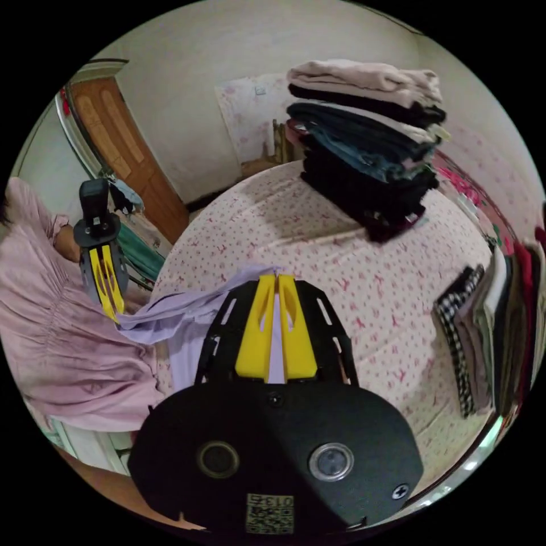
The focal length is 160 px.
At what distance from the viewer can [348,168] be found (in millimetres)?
394

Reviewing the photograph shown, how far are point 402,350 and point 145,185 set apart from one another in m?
2.32

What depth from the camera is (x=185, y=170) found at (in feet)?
5.77

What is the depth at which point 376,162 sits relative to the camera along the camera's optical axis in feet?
1.05

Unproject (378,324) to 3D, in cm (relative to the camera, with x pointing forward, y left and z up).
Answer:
(34.3, -26.8, -11.9)

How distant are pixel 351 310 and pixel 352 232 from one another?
10.27 inches

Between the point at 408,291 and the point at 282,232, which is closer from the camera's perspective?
the point at 408,291

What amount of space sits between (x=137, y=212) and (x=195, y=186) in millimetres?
1518

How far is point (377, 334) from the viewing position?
0.33 meters

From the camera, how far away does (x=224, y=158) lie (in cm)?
174.7

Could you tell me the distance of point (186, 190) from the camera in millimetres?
2054

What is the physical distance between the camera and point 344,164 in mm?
398

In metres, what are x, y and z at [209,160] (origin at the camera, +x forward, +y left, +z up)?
(1.722, 0.869, 1.597)

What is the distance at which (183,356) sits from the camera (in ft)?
1.24

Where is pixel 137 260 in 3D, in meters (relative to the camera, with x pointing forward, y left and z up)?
(0.794, 0.868, 0.107)

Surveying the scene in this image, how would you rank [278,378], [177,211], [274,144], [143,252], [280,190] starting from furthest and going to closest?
[177,211]
[274,144]
[143,252]
[280,190]
[278,378]

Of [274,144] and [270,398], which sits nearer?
[270,398]

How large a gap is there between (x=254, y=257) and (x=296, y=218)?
0.685 feet

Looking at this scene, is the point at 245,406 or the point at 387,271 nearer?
the point at 245,406

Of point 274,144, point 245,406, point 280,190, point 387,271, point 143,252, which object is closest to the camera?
point 245,406

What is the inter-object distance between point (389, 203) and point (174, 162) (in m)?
2.51

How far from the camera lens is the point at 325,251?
0.46m

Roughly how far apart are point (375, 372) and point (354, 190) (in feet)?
1.72
